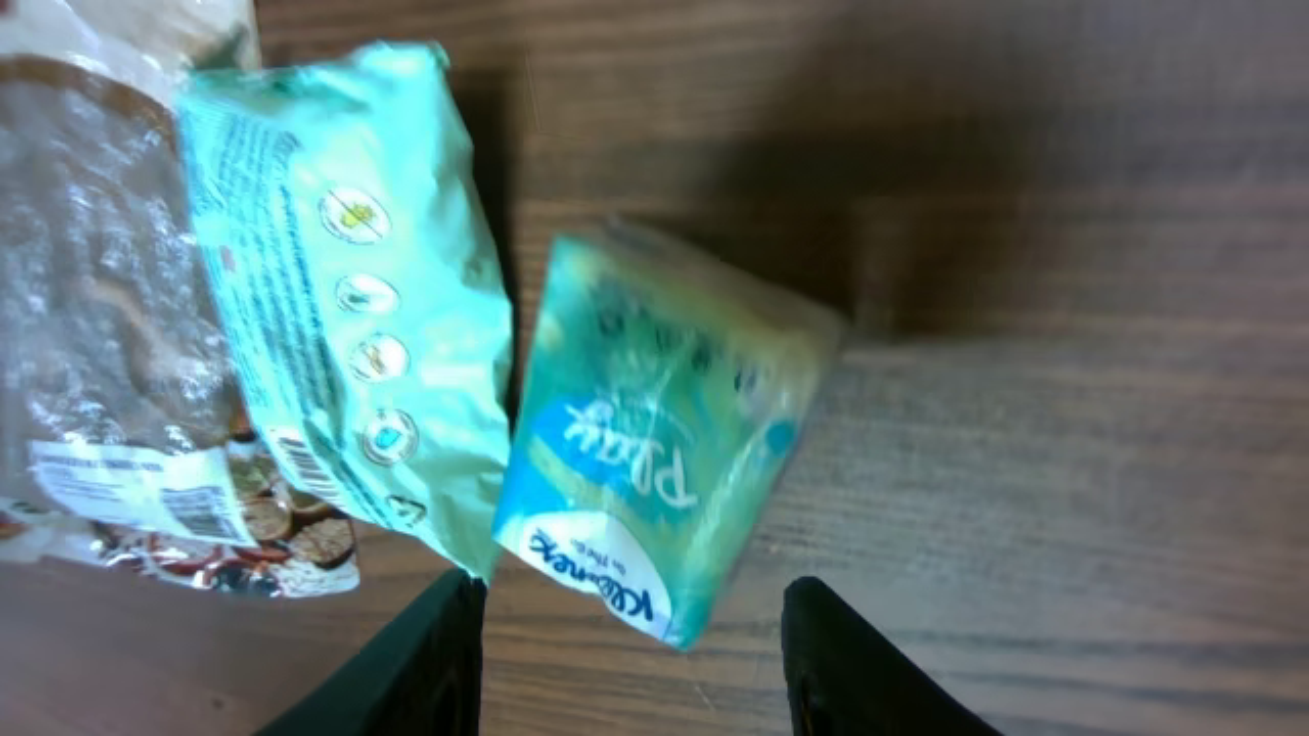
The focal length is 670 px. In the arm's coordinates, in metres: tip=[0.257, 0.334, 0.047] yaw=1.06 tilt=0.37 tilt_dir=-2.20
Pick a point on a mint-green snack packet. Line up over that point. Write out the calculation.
Mint-green snack packet: pixel (338, 221)
Where the gripper would land: (702, 507)
Error right in the picture ≈ -0.069 m
Error up in the picture ≈ 0.047 m
Picture right, in the arm's axes = (cos(yaw), sin(yaw)) = (cos(1.06), sin(1.06)) = (0.489, 0.872)
Picture up, in the arm's axes = (-sin(yaw), cos(yaw)) = (-0.872, 0.489)
Move = error right * picture right + error up * picture up = -0.069 * (0.489, 0.872) + 0.047 * (-0.872, 0.489) = (-0.075, -0.037) m
Target = tip + move = (0.257, 0.334) + (-0.075, -0.037) = (0.182, 0.297) m
Length of the move = sqrt((-0.075)^2 + (-0.037)^2) = 0.084 m
Already lined up (within 0.02 m)? 0.084 >= 0.02, so no
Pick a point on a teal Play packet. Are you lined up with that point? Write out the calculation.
Teal Play packet: pixel (684, 354)
Where the gripper would land: (702, 507)
Error right in the picture ≈ -0.005 m
Error up in the picture ≈ 0.028 m
Picture right, in the arm's axes = (cos(yaw), sin(yaw)) = (cos(1.06), sin(1.06)) = (0.489, 0.872)
Picture up, in the arm's axes = (-sin(yaw), cos(yaw)) = (-0.872, 0.489)
Move = error right * picture right + error up * picture up = -0.005 * (0.489, 0.872) + 0.028 * (-0.872, 0.489) = (-0.027, 0.009) m
Target = tip + move = (0.257, 0.334) + (-0.027, 0.009) = (0.230, 0.343) m
Length of the move = sqrt((-0.027)^2 + 0.009^2) = 0.028 m
Lined up (within 0.02 m)? 0.028 >= 0.02, so no
